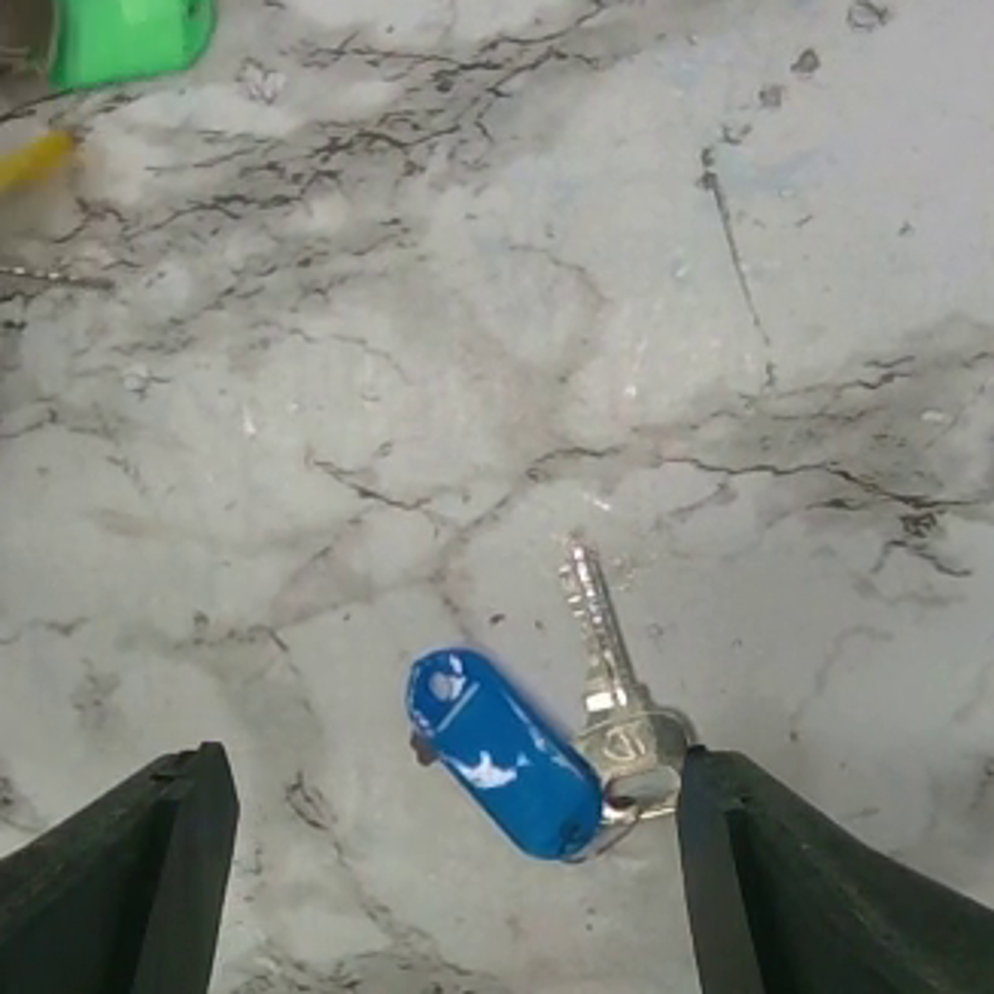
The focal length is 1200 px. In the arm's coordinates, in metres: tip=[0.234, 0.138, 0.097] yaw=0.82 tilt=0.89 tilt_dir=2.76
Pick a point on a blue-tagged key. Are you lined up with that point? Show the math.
Blue-tagged key: pixel (503, 761)
Where the gripper would land if it went straight down: (648, 705)
Gap right in the picture ≈ -0.028 m
Gap up in the picture ≈ -0.011 m
Picture right, in the arm's axes = (cos(yaw), sin(yaw)) = (cos(0.82), sin(0.82)) = (0.682, 0.731)
Picture up, in the arm's axes = (-sin(yaw), cos(yaw)) = (-0.731, 0.682)
Move = gap right × picture right + gap up × picture up = -0.028 × (0.682, 0.731) + (-0.011) × (-0.731, 0.682) = (-0.011, -0.028) m
Target = tip + move = (0.234, 0.138) + (-0.011, -0.028) = (0.223, 0.110) m
Length of the move = √((-0.011)² + (-0.028)²) = 0.030 m
Lined up (within 0.02 m)? 0.030 ≥ 0.02, so no
